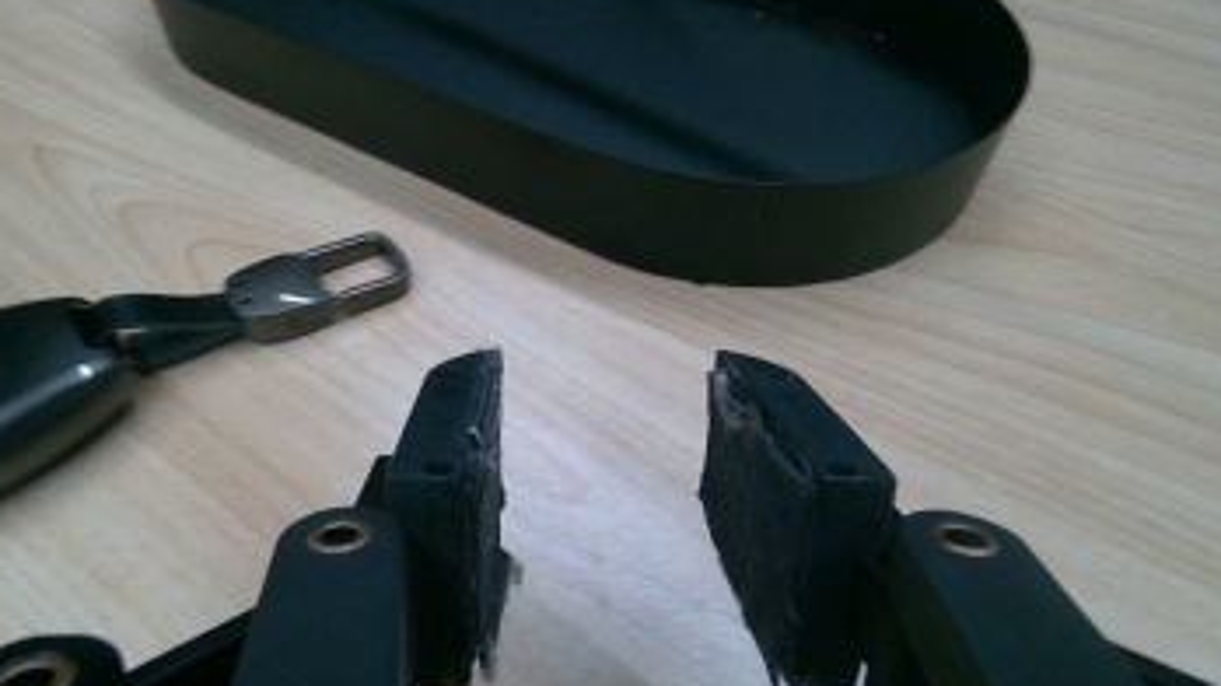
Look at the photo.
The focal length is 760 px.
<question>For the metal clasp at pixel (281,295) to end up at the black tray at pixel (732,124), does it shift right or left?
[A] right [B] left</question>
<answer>A</answer>
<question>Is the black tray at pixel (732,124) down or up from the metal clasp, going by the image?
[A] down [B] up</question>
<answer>B</answer>
